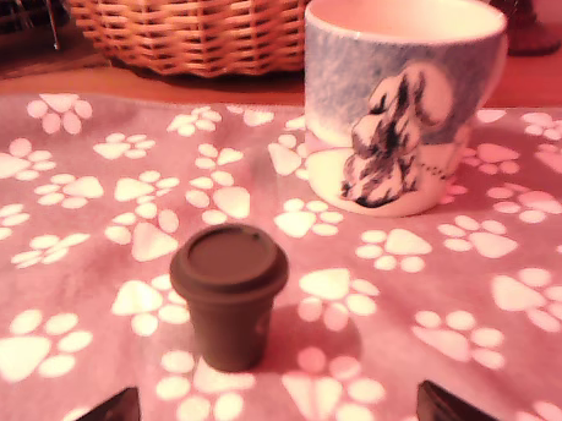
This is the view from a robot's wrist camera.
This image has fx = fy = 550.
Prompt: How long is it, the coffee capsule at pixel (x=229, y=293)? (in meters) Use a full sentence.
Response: The real-world length of the coffee capsule at pixel (x=229, y=293) comes to approximately 0.046m.

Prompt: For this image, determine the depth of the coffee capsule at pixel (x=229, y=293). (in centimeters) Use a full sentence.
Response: The estimated depth of the coffee capsule at pixel (x=229, y=293) from the camera is 15.6cm.

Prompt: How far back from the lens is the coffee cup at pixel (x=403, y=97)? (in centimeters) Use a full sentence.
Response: The coffee cup at pixel (x=403, y=97) has a depth from the camera of 21.9cm.

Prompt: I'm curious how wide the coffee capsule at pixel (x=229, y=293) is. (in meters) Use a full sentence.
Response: Edge to edge, the coffee capsule at pixel (x=229, y=293) spans 0.031m.

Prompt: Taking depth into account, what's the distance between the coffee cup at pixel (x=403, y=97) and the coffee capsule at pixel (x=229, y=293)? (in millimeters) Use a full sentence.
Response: Between the coffee cup at pixel (x=403, y=97) and the coffee capsule at pixel (x=229, y=293), the distance is 118mm.

